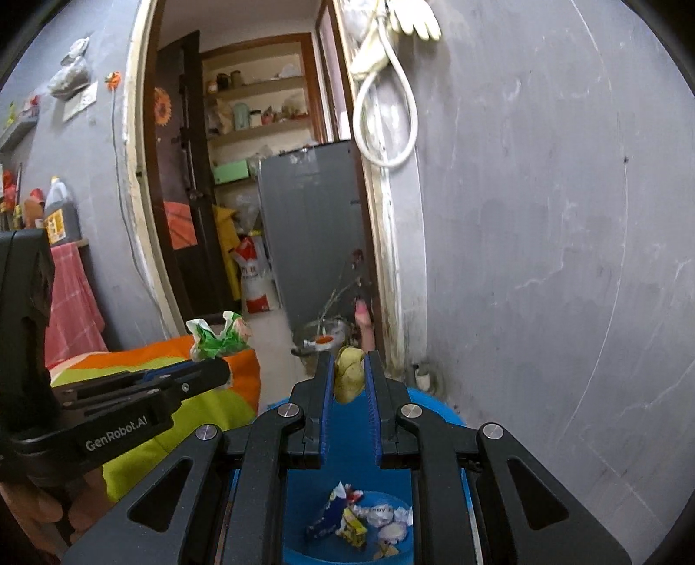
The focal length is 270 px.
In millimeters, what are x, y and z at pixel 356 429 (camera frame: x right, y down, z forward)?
(18, 213, 367)

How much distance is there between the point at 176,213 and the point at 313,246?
2.994ft

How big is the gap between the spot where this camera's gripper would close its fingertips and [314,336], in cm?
98.2

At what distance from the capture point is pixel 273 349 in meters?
1.269

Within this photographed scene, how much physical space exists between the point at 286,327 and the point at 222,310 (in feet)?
1.497

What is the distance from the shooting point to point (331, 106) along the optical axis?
1.543 meters

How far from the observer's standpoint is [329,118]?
64.15 inches

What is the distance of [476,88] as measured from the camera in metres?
0.369

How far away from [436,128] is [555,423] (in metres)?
0.718

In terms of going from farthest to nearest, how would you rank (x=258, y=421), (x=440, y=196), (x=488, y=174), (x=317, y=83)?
(x=317, y=83)
(x=440, y=196)
(x=488, y=174)
(x=258, y=421)

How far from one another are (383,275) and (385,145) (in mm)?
396

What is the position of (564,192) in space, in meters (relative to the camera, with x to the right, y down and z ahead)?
(0.331, -0.146, 0.280)

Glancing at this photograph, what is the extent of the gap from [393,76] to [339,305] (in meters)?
0.915

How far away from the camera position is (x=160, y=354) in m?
0.299

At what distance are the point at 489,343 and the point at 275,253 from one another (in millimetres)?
867

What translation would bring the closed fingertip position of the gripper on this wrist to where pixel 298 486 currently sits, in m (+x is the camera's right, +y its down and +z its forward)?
(-0.074, 0.272, 0.203)

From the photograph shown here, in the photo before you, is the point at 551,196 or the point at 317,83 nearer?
the point at 551,196

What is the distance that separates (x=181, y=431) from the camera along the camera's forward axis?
0.201m

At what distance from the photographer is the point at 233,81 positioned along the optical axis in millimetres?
1457

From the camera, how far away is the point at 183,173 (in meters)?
1.239

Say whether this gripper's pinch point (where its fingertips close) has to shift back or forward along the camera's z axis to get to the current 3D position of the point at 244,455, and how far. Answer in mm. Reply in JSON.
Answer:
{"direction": "back", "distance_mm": 71}

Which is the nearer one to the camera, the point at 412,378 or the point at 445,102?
the point at 445,102

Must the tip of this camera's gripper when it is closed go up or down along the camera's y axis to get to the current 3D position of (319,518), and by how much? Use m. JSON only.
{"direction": "down", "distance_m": 0.374}

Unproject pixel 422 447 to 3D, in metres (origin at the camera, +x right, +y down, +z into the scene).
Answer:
(0.021, 0.043, 0.062)

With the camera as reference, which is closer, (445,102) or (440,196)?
(445,102)

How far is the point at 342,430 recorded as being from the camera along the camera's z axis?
14.41 inches

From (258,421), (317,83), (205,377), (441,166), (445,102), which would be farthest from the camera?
(317,83)
